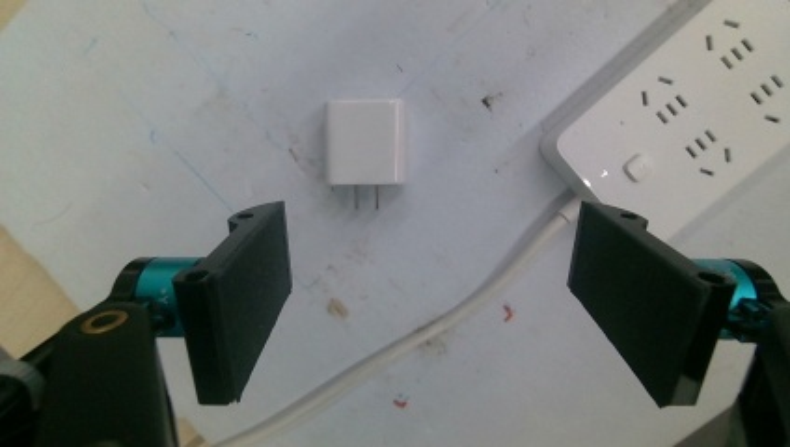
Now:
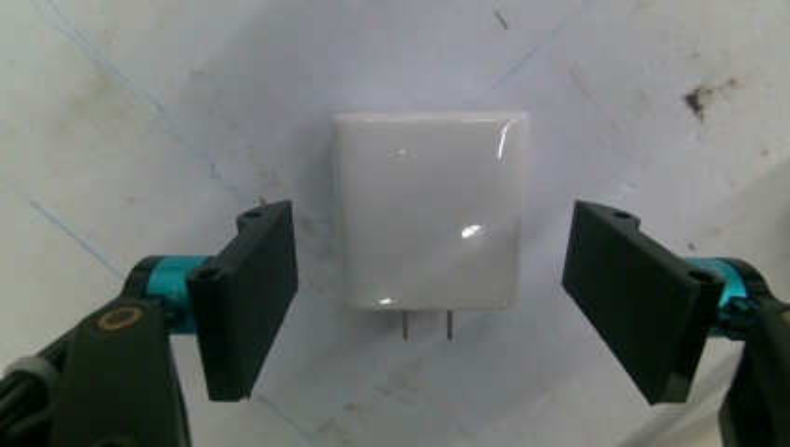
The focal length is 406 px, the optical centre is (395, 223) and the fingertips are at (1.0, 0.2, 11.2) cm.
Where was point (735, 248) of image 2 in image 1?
[515, 171]
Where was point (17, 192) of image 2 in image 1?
[169, 146]
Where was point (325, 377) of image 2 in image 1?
[316, 248]
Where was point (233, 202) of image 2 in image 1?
[276, 151]
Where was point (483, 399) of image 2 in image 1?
[402, 260]
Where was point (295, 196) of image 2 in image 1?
[306, 147]
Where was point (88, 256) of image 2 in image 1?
[198, 181]
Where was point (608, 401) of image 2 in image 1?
[468, 260]
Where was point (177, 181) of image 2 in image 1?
[249, 140]
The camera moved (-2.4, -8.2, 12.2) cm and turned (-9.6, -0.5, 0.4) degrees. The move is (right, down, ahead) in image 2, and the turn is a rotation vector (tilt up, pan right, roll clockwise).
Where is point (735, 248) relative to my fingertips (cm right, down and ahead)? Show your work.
Same point in image 1: (515, 171)
Lens distortion: small
Corrected for the turn = (515, 171) rotated by (9.6, 0.5, -0.4) degrees = (523, 99)
Disparity in x = 523 − 735 = -212 px
Pixels from centre = 523 − 395 = 128 px
Depth = (focal length × move right − pixels from centre × move ahead) / disparity = (406 × (-2.4) − 128 × 12.2) / (-212) = (-974.4 − 1561.6) / (-212) = -2536 / (-212) = 12.0 cm
Right of the camera = (x − centre x) × depth / focal length = (735 − 395) × 12.0 / 406 = 10.0 cm
Down from the camera = (y − centre y) × depth / focal length = (248 − 223) × 12.0 / 406 = 0.7 cm
From the fingertips = (right, down, depth) − fingertips = (10.0, 0.7, 12.0) − (1.0, 0.2, 11.2) = (9.0, 0.5, 0.8) cm
Between the fingers? no
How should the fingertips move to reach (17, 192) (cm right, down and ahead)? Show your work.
Same point in image 1: (169, 146)
Lens distortion: small
Corrected for the turn = (169, 146) rotated by (9.6, 0.5, -0.4) degrees = (162, 75)
Disparity in x = 162 − 17 = 145 px
Pixels from centre = 162 − 395 = -233 px
Depth = (focal length × move right − pixels from centre × move ahead) / disparity = (406 × (-2.4) − (-233) × 12.2) / 145 = (-974.4 − (-2842.6)) / 145 = 1868.2 / 145 = 12.9 cm
Right of the camera = (x − centre x) × depth / focal length = (17 − 395) × 12.9 / 406 = -12.0 cm
Down from the camera = (y − centre y) × depth / focal length = (192 − 223) × 12.9 / 406 = -1.0 cm
From the fingertips = (right, down, depth) − fingertips = (-12.0, -1.0, 12.9) − (1.0, 0.2, 11.2) = (-13.0, -1.2, 1.7) cm
Between the fingers? no
